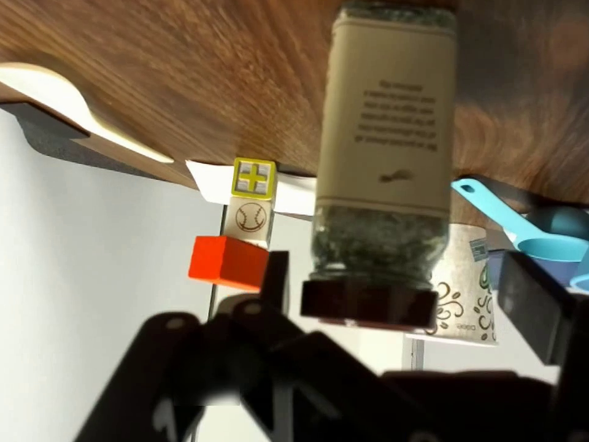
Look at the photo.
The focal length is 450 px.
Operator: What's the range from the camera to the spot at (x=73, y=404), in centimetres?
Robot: 147.1 centimetres
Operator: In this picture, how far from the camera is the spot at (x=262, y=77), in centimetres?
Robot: 21.5 centimetres
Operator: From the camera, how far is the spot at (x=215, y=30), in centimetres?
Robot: 18.3 centimetres
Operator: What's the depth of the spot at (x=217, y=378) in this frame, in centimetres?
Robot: 11.6 centimetres
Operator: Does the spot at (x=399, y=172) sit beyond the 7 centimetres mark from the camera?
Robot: Yes
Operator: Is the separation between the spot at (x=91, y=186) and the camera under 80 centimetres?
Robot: No
